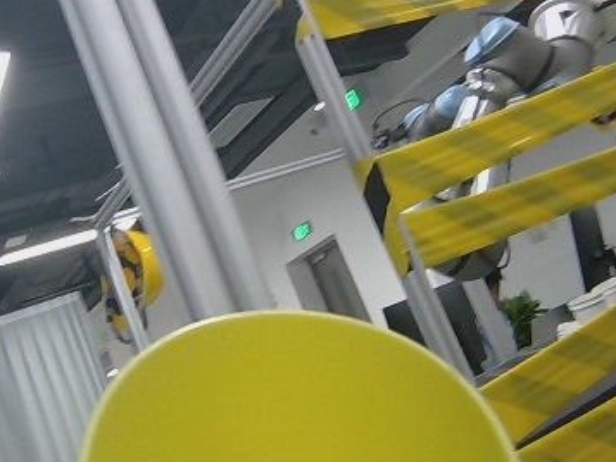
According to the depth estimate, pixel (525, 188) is 1.37 meters from the camera.
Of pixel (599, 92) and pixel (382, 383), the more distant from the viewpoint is pixel (599, 92).
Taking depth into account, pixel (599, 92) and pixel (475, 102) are 0.22 meters apart.
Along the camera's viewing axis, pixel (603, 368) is 1.33 meters out.
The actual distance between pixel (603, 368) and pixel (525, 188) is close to 0.31 meters.
